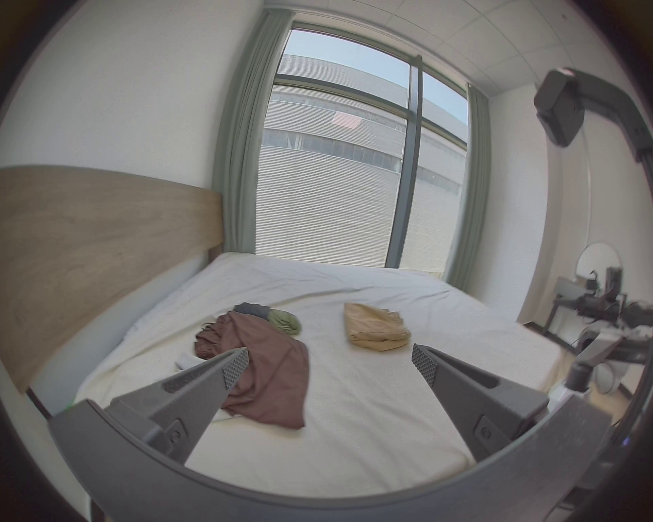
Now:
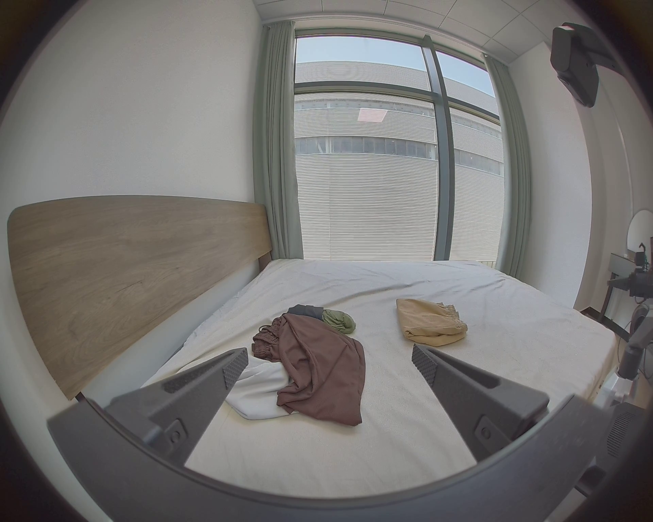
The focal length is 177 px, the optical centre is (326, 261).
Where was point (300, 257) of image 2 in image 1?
[252, 252]
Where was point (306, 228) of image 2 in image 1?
[261, 223]
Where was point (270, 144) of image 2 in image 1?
[238, 131]
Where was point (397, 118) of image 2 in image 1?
[370, 127]
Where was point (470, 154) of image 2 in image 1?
[432, 173]
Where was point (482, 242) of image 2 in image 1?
[432, 254]
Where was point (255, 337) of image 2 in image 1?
[198, 335]
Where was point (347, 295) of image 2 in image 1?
[296, 296]
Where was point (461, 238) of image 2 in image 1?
[412, 249]
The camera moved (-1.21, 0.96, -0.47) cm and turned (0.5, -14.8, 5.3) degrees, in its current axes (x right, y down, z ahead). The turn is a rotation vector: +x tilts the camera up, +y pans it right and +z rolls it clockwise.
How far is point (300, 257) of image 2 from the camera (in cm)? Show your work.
Match in image 1: (252, 252)
Lens distortion: small
With the camera's turn undone = (252, 252) rotated by (-0.5, 14.8, -5.3) degrees = (301, 258)
Disparity in x = 301 - 300 = 1 px, too small to triangulate
Estimated depth ~ 152.1 cm
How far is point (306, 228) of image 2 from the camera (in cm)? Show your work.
Match in image 1: (261, 223)
Lens distortion: small
With the camera's turn undone = (261, 223) rotated by (-0.5, 14.8, -5.3) degrees = (306, 231)
Disparity in y = 231 - 228 = 3 px, too small to triangulate
Estimated depth ~ 154.2 cm
